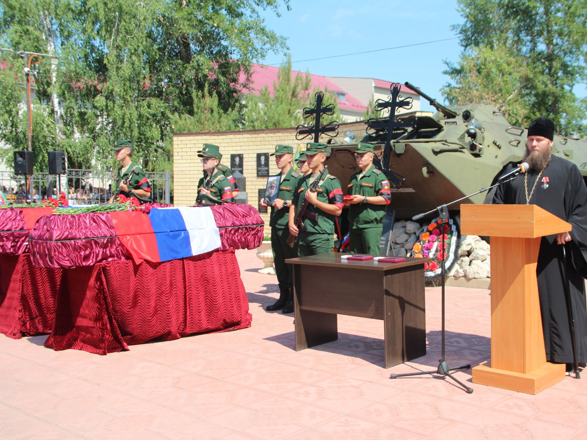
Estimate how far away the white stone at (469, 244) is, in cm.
945.3
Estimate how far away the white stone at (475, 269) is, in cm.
914.1
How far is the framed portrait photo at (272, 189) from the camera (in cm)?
771.9
